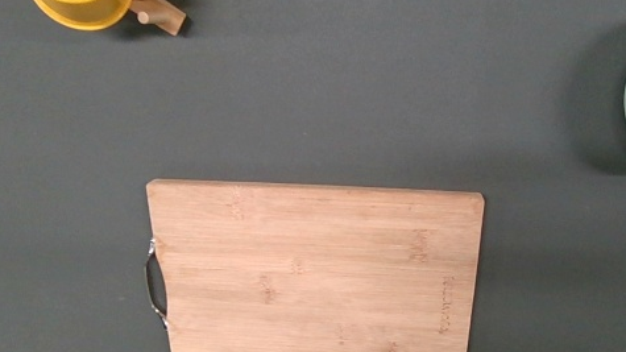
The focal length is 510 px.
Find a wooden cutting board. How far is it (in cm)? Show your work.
Location: (309, 288)
Endpoints: (164, 281), (472, 296)
Size in pixels = √((472 − 164)² + (296 − 281)²) = 308 px
Physical size ≈ 32.5 cm
Distance = focal length × physical size / size in pixels = 510 × 32.5 / 308 = 53.8 cm
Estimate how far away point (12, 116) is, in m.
0.501
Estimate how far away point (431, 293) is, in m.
0.521
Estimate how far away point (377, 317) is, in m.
0.538
